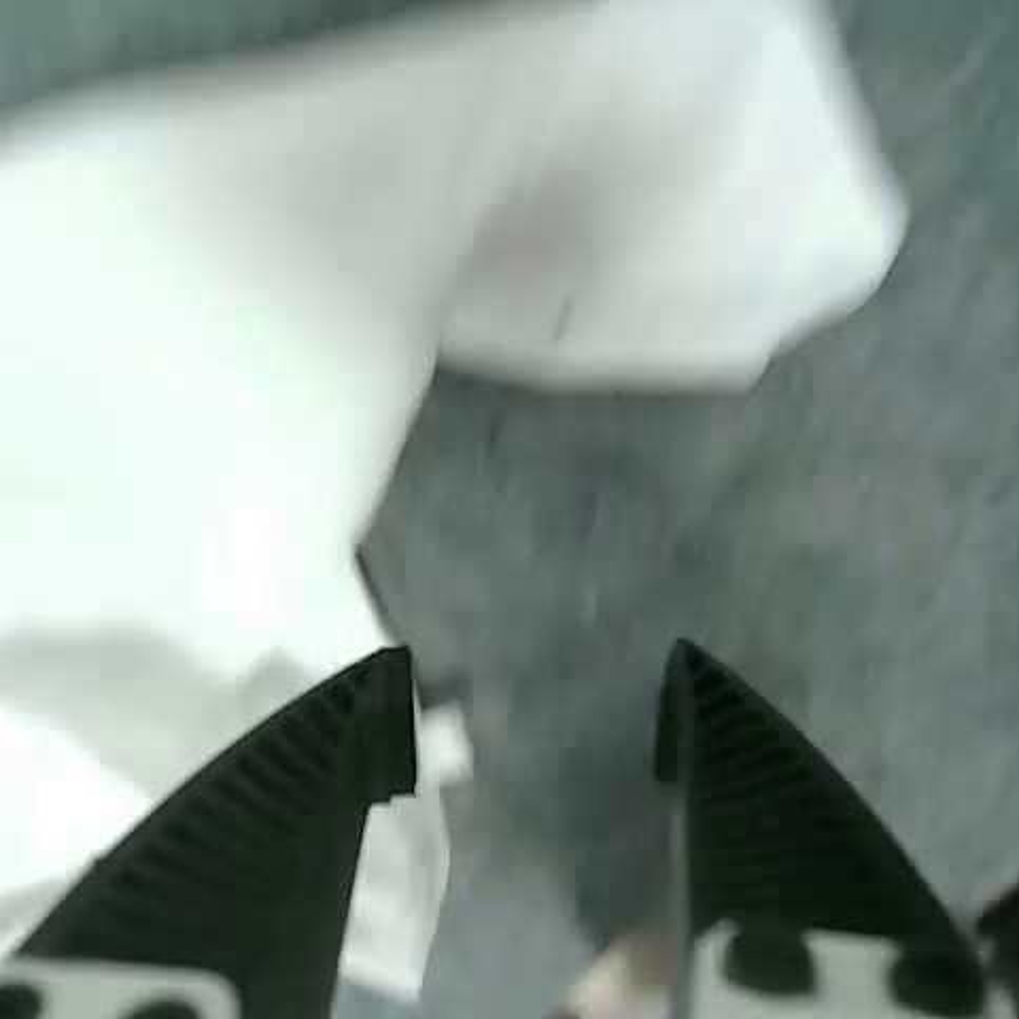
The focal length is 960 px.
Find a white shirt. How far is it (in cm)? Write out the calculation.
Pixel: (113, 425)
Edges: (11, 120), (356, 575)
Size in the image = sqrt((356 - 11)^2 + (575 - 120)^2) = 571 px
True size: about 13.3 cm
Depth = focal length * true size / size in the image = 960 * 13.3 / 571 = 22.4 cm
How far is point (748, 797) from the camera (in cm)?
9.8
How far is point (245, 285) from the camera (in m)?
0.223
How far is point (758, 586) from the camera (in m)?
0.234
